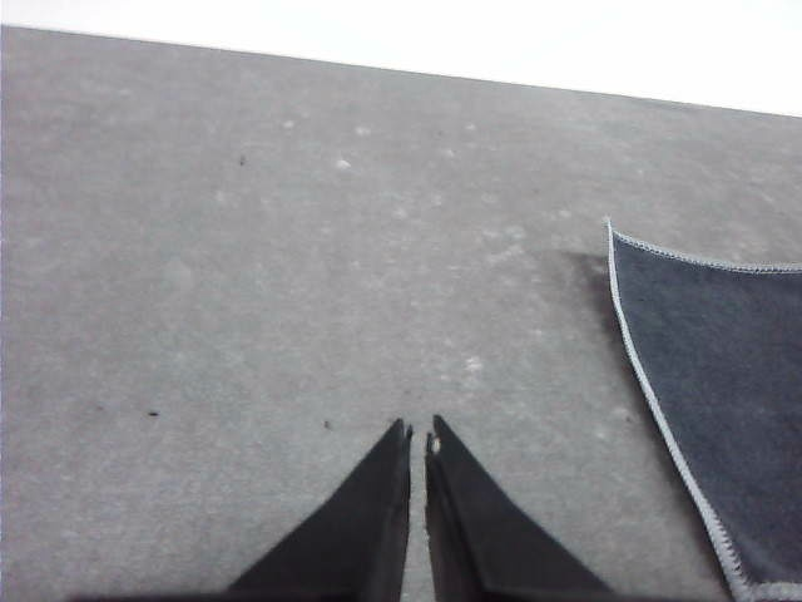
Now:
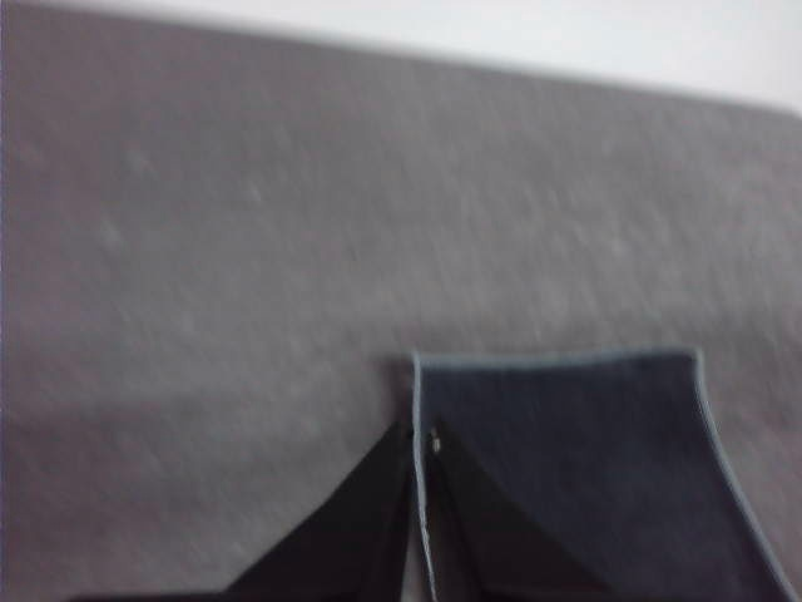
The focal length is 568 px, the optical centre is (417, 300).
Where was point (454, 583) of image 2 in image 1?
on the gripper
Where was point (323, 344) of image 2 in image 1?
[516, 236]
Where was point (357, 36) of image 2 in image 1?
[532, 80]
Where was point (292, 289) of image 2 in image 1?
[486, 203]
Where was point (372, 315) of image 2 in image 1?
[560, 224]
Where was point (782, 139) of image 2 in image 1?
out of view
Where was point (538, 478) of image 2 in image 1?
[755, 348]
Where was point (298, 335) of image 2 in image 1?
[494, 228]
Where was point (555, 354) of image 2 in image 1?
[759, 270]
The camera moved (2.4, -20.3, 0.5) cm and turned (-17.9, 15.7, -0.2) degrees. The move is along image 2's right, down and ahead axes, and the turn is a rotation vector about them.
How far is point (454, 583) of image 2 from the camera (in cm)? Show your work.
In image 1: it moves with the camera, so can't triangulate
Estimated depth ~ 8.5 cm
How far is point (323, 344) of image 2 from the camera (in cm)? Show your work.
In image 1: (516, 236)
Lens distortion: small
Without the rotation = (516, 236) rotated by (17.9, -15.7, 0.2) degrees = (360, 44)
Disparity in y = 44 - 344 = -300 px
Pixels from centre = 44 - 300 = -256 px
Depth = (focal length * move down - pixels from centre * move ahead) / disparity = (568 * (-20.3) - (-256) * 0.5) / (-300) = (-11530.4 - (-128)) / (-300) = -11402.4 / (-300) = 38.0 cm
